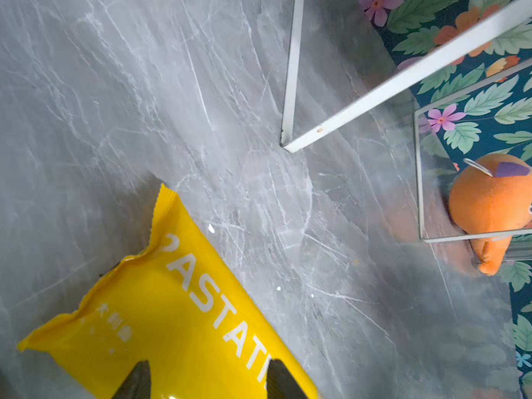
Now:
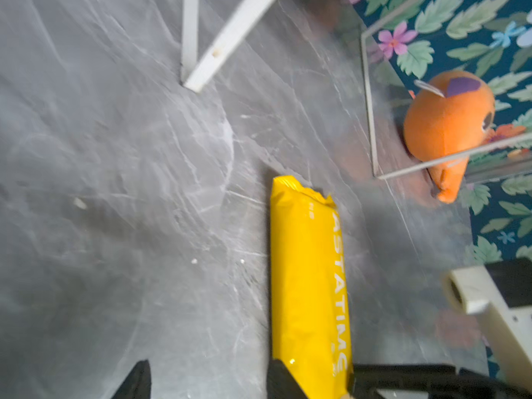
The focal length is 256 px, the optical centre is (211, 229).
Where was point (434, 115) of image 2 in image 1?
[481, 192]
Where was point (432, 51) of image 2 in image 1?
[478, 131]
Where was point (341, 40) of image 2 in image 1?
[395, 112]
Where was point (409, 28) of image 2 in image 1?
[458, 110]
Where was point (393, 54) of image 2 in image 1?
[440, 129]
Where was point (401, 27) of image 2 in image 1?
[451, 108]
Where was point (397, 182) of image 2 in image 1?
[440, 247]
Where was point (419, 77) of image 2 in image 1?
[465, 153]
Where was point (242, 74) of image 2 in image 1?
[322, 139]
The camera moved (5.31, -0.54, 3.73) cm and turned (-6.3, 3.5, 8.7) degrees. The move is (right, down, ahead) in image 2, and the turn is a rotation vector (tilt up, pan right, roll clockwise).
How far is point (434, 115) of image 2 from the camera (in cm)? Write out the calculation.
Match in image 1: (481, 192)
Lens distortion: small, but non-square pixels can throw off triangulation
Depth ≈ 34.9 cm
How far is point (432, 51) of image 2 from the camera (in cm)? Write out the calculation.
Match in image 1: (478, 131)
Lens distortion: small, but non-square pixels can throw off triangulation
Depth ≈ 44.4 cm
